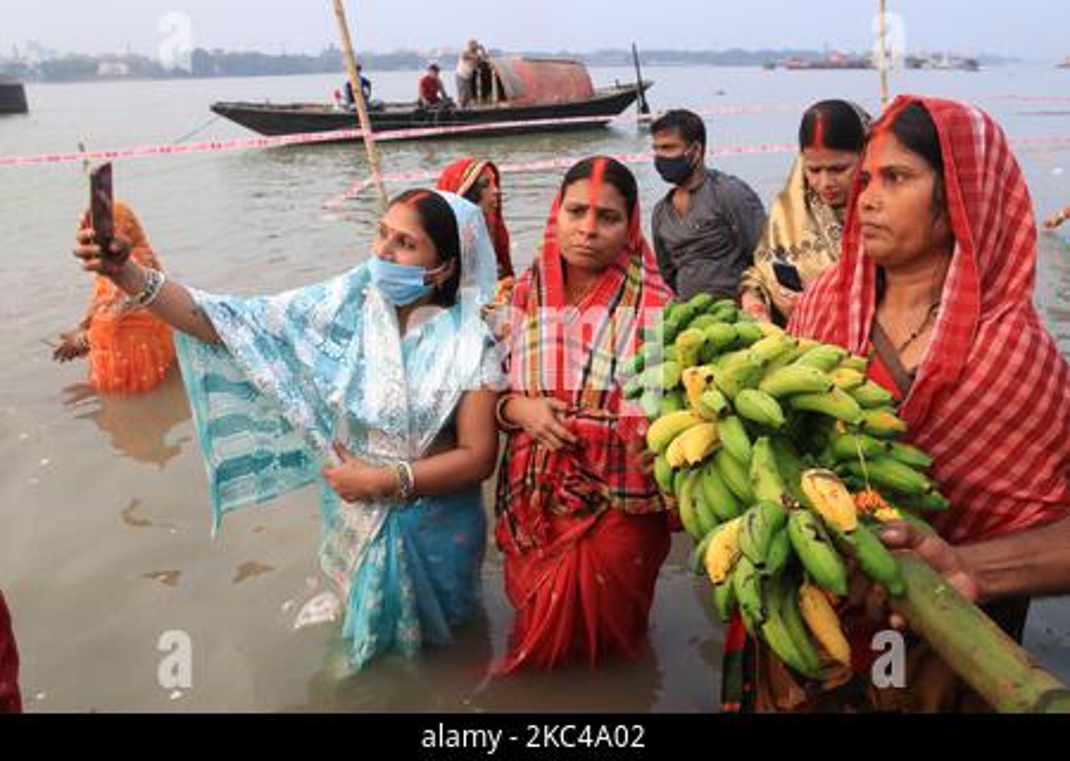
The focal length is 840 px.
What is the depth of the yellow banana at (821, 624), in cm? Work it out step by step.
Endpoints: (802, 584), (849, 665)
Real size ≈ 18.5 cm
Size in the image = √((849 − 802)² + (665 − 584)²) = 94 px
Distance from the camera = focal length × real size ÷ size in the image = 840 × 18.5 ÷ 94 = 165.3 cm
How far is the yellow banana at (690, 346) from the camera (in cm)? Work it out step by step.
Endpoints: (690, 329), (690, 366)
Real size ≈ 8.9 cm
Size in the image = 366 − 329 = 37 px
Distance from the camera = focal length × real size ÷ size in the image = 840 × 8.9 ÷ 37 = 202.1 cm
